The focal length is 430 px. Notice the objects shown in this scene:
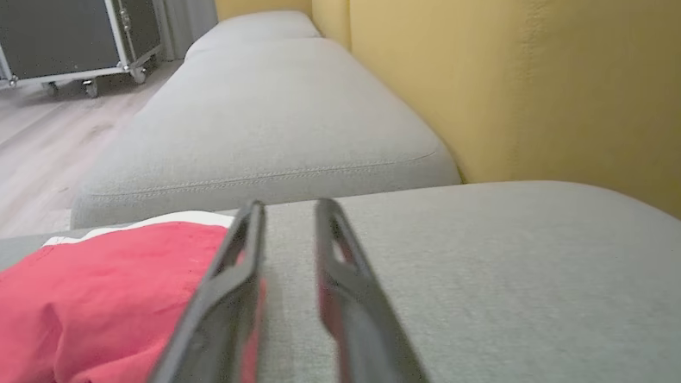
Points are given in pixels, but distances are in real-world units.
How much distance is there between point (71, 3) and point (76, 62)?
31.8 cm

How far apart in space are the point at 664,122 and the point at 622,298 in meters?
0.360

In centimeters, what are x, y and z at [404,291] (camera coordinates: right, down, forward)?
(4.1, 6.5, 28.9)

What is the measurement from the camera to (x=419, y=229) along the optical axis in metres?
0.360

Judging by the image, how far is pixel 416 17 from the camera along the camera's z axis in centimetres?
78.4

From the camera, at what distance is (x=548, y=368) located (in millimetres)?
238

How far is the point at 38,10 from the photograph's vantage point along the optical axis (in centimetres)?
205.1

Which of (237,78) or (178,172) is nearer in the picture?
(178,172)

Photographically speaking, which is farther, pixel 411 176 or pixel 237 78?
pixel 237 78

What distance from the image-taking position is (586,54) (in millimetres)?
495

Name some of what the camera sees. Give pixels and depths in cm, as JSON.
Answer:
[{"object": "folded garment", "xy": [96, 318], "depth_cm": 17.3}]

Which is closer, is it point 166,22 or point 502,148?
point 502,148

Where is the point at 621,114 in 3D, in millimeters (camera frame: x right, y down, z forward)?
(324, -90, 531)

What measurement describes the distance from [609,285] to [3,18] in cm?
281.3

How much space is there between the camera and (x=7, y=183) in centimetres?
133.8

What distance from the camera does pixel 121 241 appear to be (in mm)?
262

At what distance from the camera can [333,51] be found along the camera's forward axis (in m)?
1.178

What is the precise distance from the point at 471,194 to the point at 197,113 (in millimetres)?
479
